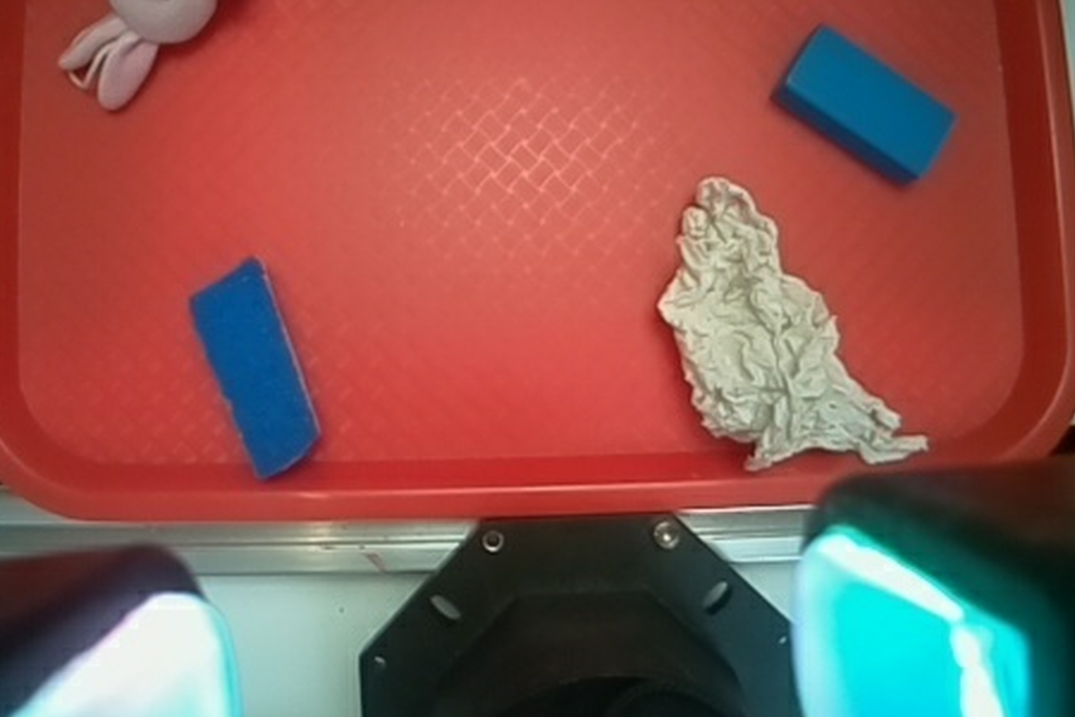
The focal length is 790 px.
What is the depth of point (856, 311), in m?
0.296
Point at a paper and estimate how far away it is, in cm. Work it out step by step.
Pixel: (770, 338)
Edges: (691, 401), (826, 306)
Apparent span = √((826 - 691)² + (401 - 306)²) = 165 px
Real span ≈ 6.1 cm
Distance = focal length × real span / apparent span = 790 × 6.1 / 165 = 29.2 cm
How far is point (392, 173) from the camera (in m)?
0.297
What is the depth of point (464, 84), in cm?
29.9
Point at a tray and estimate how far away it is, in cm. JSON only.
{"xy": [510, 206], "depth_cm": 29.7}
